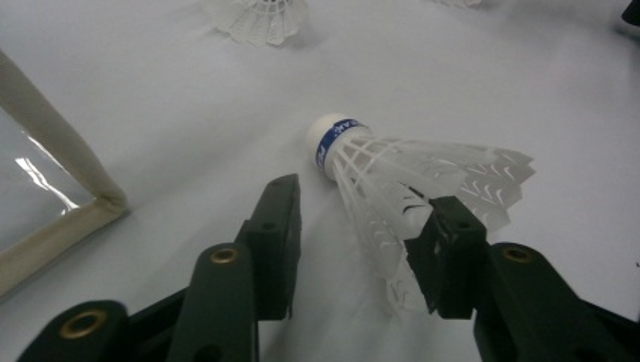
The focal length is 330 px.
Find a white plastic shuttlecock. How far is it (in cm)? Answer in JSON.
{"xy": [258, 21], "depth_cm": 21.8}
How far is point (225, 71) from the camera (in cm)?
18.5
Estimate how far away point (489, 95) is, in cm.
20.5
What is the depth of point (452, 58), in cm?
22.6
